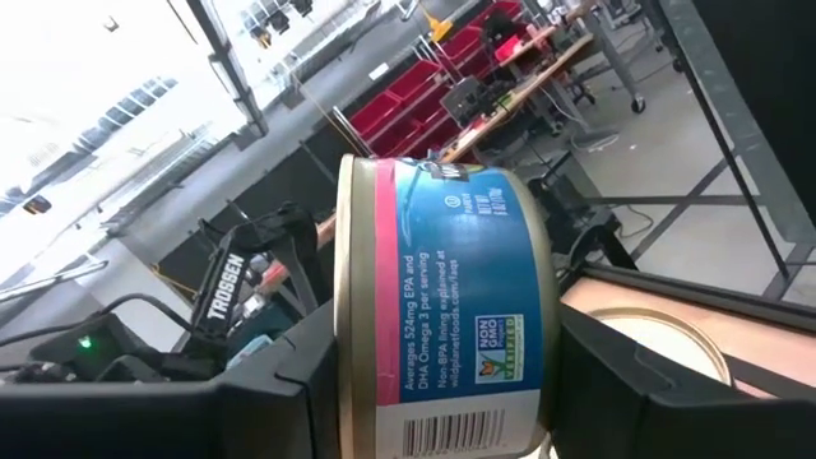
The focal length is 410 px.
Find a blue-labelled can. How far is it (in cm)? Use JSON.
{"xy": [446, 292], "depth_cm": 7.8}
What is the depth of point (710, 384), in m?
0.061
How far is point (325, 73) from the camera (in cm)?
456.7
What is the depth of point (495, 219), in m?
0.087
